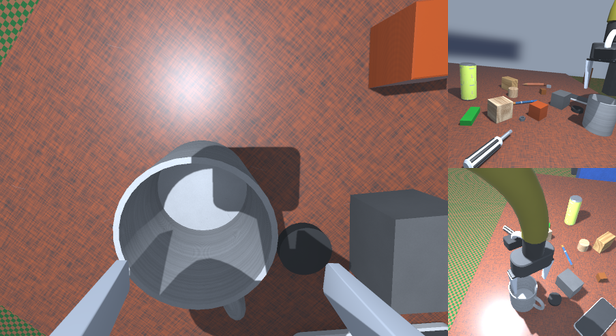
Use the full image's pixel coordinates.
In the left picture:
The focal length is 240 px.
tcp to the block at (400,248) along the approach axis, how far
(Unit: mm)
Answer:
50 millimetres
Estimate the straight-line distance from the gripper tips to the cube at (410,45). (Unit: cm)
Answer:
17.2 centimetres
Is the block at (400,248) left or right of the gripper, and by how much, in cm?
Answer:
right: 12.0 centimetres
